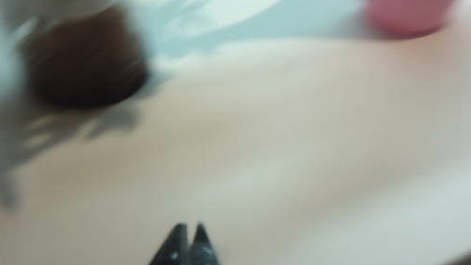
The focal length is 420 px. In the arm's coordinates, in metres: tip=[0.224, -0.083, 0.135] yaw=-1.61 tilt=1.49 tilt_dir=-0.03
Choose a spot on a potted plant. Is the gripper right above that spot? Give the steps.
Potted plant: pixel (81, 49)
Where the gripper would land: below the picture
Gap right in the picture: about -0.097 m
Gap up in the picture: about 0.187 m
Picture right, in the arm's axes = (cos(yaw), sin(yaw)) = (cos(-1.61), sin(-1.61)) = (-0.039, -0.999)
Picture up, in the arm's axes = (-sin(yaw), cos(yaw)) = (0.999, -0.039)
Move = gap right * picture right + gap up * picture up = -0.097 * (-0.039, -0.999) + 0.187 * (0.999, -0.039) = (0.191, 0.090) m
New position = tip + move = (0.224, -0.083) + (0.191, 0.090) = (0.415, 0.007) m
Distance to move = sqrt(0.191^2 + 0.090^2) = 0.211 m
Lined up (within 0.02 m)? 0.211 >= 0.02, so no
